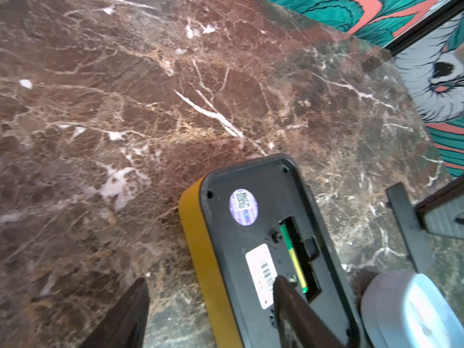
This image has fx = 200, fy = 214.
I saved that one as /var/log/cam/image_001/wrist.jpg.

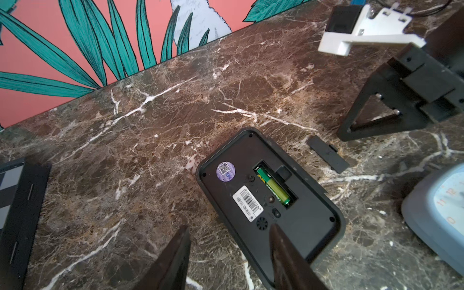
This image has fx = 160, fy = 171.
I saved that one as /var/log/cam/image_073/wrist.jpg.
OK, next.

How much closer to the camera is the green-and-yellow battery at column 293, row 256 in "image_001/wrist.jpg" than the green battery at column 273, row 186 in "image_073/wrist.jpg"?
0.040 meters
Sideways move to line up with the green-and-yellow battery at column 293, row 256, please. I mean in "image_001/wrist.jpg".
0.061 meters to the right
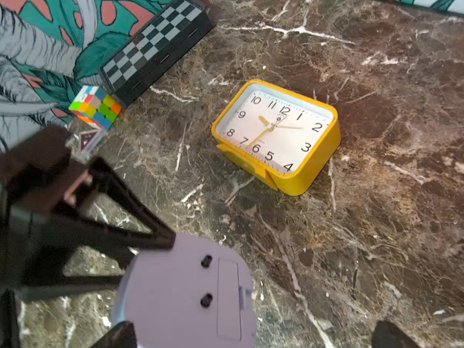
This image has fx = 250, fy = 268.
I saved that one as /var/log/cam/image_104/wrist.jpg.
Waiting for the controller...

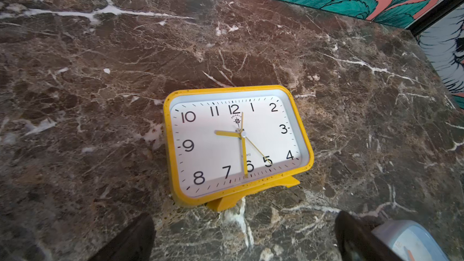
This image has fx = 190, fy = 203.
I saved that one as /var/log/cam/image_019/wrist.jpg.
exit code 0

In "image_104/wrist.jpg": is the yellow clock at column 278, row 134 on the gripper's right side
Yes
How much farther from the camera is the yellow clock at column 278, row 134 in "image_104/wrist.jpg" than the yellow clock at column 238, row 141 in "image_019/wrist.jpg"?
0.115 meters
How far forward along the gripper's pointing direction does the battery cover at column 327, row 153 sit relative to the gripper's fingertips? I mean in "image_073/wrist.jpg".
Roughly 0.131 meters
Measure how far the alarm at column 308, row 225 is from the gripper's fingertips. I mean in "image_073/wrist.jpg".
Roughly 0.108 meters
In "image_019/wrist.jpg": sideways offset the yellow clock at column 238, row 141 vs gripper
0.005 meters to the left
